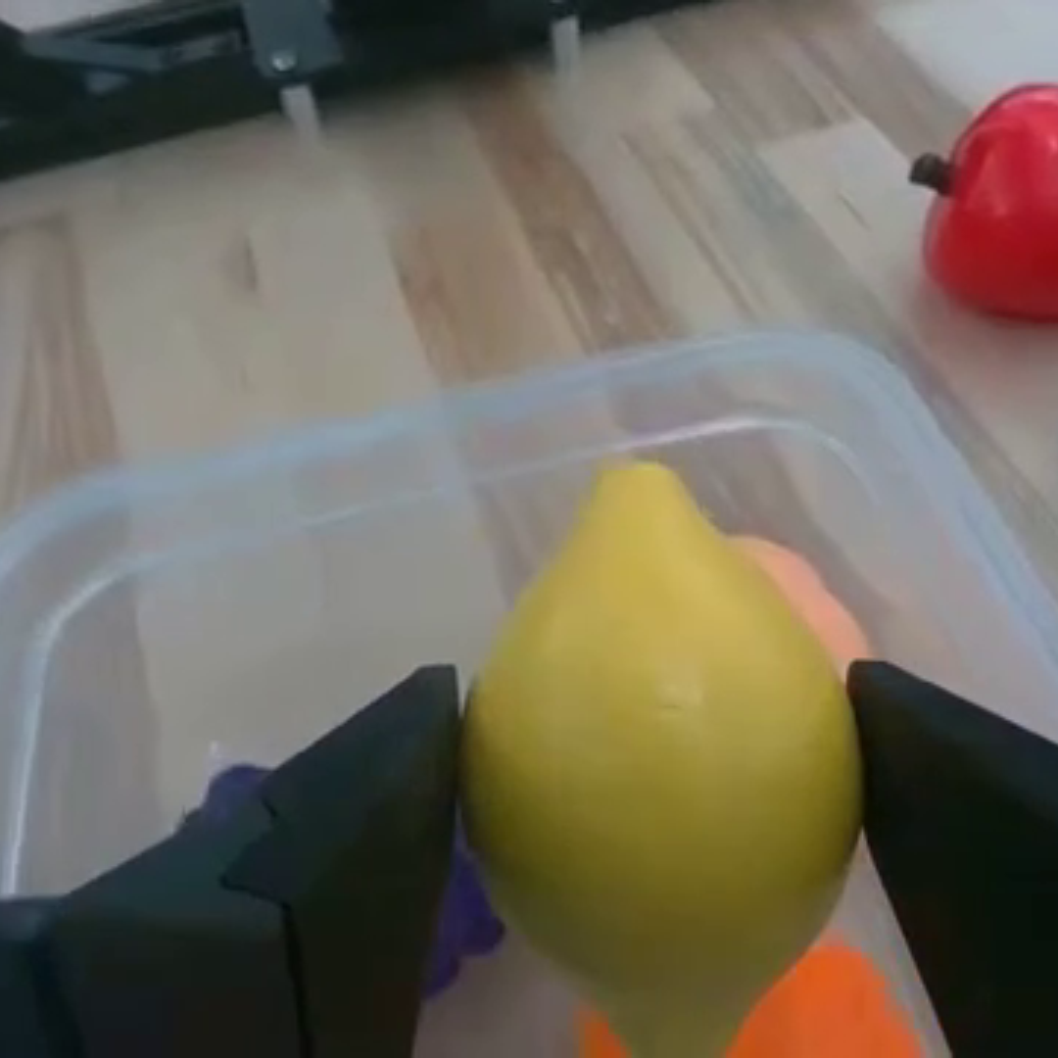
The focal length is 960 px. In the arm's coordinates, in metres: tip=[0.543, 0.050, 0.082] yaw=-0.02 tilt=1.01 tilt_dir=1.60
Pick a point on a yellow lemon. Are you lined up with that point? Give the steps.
Yellow lemon: pixel (656, 771)
Spot straight below the gripper: (659, 696)
Offset right in the image ≈ -0.001 m
Offset up in the image ≈ -0.016 m
Image right, in the arm's axes = (cos(yaw), sin(yaw)) = (cos(-0.02), sin(-0.02)) = (1.000, -0.020)
Image up, in the arm's axes = (-sin(yaw), cos(yaw)) = (0.020, 1.000)
Move = offset right * image right + offset up * image up = -0.001 * (1.000, -0.020) + (-0.016) * (0.020, 1.000) = (-0.001, -0.016) m
Goal = tip + move = (0.543, 0.050) + (-0.001, -0.016) = (0.542, 0.034) m
Length of the move = sqrt((-0.001)^2 + (-0.016)^2) = 0.016 m
Lined up (within 0.02 m)? 0.016 < 0.02, so yes
